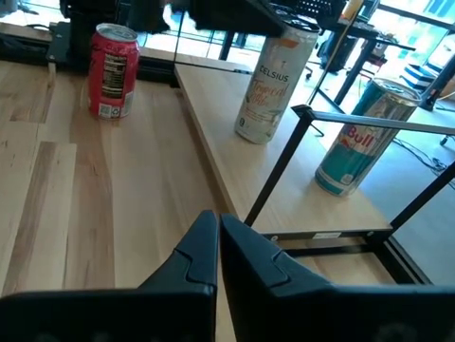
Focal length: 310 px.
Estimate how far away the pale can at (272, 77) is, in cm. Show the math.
Real span ≈ 5.1 cm
Opposite edges: (255, 69), (294, 87)
Span in pixels = √((294 - 255)² + (87 - 69)²) = 43 px
Depth = focal length × real span / span in pixels = 310 × 5.1 / 43 = 36.8 cm
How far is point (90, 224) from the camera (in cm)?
31.2
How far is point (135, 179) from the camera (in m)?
0.380
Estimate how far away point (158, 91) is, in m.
0.579
